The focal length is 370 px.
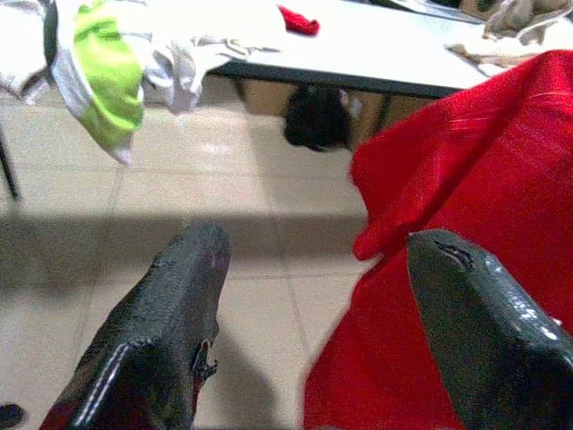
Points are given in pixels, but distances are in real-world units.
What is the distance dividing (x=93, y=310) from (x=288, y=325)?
1.608 feet

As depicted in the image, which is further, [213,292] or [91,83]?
[91,83]

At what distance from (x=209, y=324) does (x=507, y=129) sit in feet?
0.84

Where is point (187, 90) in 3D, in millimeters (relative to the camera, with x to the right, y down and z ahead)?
(-122, -153, 438)

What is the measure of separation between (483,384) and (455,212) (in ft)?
0.76

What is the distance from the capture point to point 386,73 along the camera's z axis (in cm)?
54.7

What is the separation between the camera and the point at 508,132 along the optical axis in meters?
0.25

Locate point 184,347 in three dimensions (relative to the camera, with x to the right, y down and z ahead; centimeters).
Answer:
(-1.9, 2.4, 6.6)

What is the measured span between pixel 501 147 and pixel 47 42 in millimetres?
437

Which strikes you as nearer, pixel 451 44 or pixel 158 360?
pixel 158 360

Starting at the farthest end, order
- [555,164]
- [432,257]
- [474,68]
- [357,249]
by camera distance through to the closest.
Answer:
[474,68] → [357,249] → [555,164] → [432,257]

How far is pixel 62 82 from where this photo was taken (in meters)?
0.39

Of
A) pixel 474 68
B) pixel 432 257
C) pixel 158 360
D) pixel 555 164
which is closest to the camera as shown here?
pixel 158 360

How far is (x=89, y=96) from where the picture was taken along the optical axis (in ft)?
1.30

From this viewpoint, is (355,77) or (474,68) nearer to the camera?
(355,77)

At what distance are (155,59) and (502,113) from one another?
35.9 centimetres

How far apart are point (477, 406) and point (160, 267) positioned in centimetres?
6.6

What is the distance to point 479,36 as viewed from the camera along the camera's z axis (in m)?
0.77

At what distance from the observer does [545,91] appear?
0.23 metres

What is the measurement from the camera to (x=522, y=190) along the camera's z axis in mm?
241

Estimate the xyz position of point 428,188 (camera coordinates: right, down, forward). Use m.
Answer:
(0.113, -0.022, 0.289)

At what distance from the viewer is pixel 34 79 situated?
38.6 centimetres

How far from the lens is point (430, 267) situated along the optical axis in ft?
0.28
